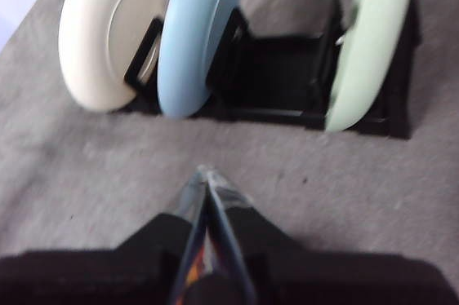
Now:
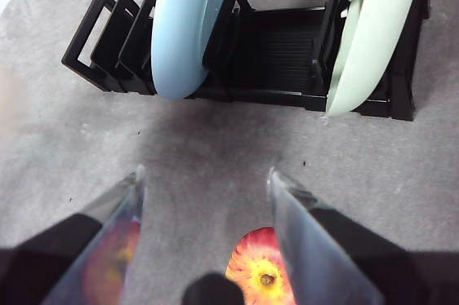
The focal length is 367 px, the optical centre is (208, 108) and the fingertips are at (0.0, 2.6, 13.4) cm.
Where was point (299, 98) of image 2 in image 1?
[299, 117]
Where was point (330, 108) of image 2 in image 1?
[328, 125]
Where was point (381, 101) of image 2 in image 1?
[378, 121]
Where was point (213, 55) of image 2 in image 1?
[216, 78]
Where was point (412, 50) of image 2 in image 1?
[405, 74]
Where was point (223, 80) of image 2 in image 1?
[226, 100]
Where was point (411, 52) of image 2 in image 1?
[404, 75]
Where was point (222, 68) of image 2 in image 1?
[225, 89]
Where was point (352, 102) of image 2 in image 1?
[349, 119]
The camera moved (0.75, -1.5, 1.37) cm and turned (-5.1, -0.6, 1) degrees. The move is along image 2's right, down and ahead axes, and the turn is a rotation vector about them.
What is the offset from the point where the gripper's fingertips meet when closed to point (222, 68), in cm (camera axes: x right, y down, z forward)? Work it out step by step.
Match in image 1: (225, 89)
Lens distortion: small
Without the rotation = (225, 89) rotated by (5.1, 0.6, -1) degrees = (228, 56)
Parallax in y = 56 - 68 = -12 px
Pixels from centre = 56 - 108 = -52 px
Depth = (focal length * move down - pixels from centre * move ahead) / parallax = (367 * (-1.5) - (-52) * 1.37) / (-12) = (-550.5 - (-71.24)) / (-12) = -479.26 / (-12) = 39.9 cm
Right of the camera = (x - centre x) * depth / focal length = (222 - 208) * 39.9 / 367 = 1.5 cm
Down from the camera = (y - centre y) * depth / focal length = (68 - 108) * 39.9 / 367 = -4.3 cm
Offset = (right, down, depth) - fingertips = (1.5, -4.3, 39.9) - (0.0, 2.6, 13.4) = (1.5, -6.9, 26.5) cm
Would closing now pinch that exact spot? no
